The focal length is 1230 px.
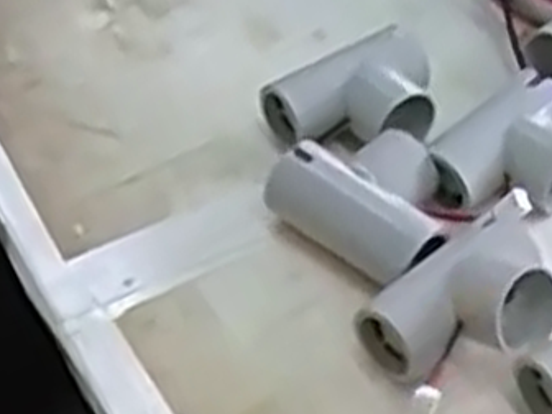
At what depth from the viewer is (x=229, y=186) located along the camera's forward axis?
550mm

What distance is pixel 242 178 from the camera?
1.813 feet

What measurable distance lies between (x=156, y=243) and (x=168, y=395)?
77mm

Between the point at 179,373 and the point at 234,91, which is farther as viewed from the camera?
the point at 234,91

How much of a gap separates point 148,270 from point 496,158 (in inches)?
6.10

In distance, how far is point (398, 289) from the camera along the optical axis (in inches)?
18.52

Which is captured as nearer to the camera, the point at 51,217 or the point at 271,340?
the point at 271,340

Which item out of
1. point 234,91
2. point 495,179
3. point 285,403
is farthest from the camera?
point 234,91

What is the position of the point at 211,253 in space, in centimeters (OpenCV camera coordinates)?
(-2.7, 2.0, 52.3)

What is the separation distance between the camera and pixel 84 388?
0.487m

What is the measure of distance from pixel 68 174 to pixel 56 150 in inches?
0.69

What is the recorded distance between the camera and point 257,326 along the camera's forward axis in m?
0.493

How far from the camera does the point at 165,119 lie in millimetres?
578

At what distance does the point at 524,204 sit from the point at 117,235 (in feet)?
0.568

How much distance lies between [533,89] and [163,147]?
16.9 centimetres

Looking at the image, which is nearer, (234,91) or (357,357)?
(357,357)

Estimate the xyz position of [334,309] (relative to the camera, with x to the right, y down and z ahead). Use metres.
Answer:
(0.023, 0.041, 0.495)

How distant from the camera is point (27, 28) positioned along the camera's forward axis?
633 mm

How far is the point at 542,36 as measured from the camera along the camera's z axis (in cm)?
58.4

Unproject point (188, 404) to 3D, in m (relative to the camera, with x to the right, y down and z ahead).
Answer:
(-0.033, 0.075, 0.471)

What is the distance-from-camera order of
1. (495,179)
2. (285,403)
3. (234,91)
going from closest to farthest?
(285,403)
(495,179)
(234,91)

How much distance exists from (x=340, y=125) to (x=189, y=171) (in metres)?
0.071

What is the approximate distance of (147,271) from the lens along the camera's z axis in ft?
1.693
